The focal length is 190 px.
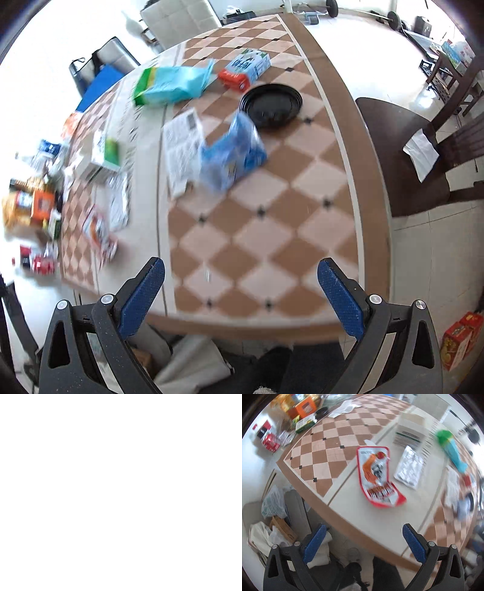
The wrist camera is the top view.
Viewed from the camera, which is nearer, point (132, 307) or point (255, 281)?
point (132, 307)

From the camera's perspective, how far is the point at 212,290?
0.233 m

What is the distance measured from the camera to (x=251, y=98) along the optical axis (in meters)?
0.255

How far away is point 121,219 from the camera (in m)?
0.304

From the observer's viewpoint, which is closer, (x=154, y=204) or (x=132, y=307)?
(x=132, y=307)

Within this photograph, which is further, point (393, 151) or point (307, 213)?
point (393, 151)

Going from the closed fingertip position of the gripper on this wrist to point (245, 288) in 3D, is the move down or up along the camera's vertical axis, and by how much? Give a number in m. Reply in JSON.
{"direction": "down", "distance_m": 0.067}

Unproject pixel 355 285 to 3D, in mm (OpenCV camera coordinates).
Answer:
(56, 39, 73)

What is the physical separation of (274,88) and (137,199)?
0.296m

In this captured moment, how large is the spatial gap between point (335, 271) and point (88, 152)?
420 millimetres

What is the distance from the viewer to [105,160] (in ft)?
0.959

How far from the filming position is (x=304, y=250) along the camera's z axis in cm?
20.8

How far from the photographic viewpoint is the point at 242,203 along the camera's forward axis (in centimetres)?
23.9

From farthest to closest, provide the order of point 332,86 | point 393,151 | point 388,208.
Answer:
1. point 393,151
2. point 332,86
3. point 388,208

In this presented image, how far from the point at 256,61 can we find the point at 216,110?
0.377ft

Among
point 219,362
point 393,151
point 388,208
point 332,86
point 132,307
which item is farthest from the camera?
point 219,362

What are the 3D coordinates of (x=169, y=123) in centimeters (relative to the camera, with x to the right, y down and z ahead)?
(-13.0, -15.2, 30.0)

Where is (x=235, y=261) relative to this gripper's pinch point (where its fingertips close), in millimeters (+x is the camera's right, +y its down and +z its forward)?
(-8, 33, 101)

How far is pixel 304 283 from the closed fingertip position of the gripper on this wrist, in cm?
11.9

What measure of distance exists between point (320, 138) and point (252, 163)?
9.9 centimetres

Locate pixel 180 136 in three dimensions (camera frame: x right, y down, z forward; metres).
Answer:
(-0.099, -0.116, 0.283)

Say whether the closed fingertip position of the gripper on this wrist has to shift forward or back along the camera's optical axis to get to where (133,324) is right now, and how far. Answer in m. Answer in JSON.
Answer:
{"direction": "back", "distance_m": 0.066}

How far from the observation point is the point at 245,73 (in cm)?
25.0

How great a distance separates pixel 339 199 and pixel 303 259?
0.280 ft

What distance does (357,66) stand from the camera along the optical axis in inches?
35.93

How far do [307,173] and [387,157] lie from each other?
49.1 centimetres

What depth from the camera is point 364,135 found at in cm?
20.3
